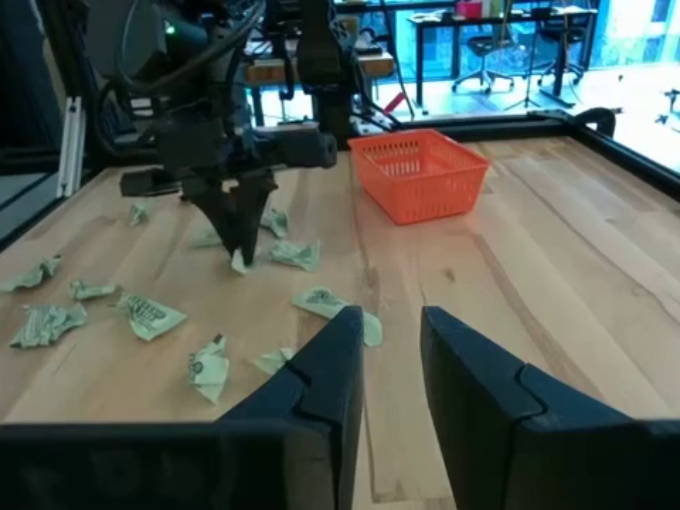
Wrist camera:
Looking at the point at 424,75 and the point at 488,210, what sits nearer the lens is the point at 488,210.
In this image, the depth of the point at 488,54 is roughly 369.9 cm.
Given the point at 364,483 and the point at 187,320, the farther one from the lens is the point at 187,320.
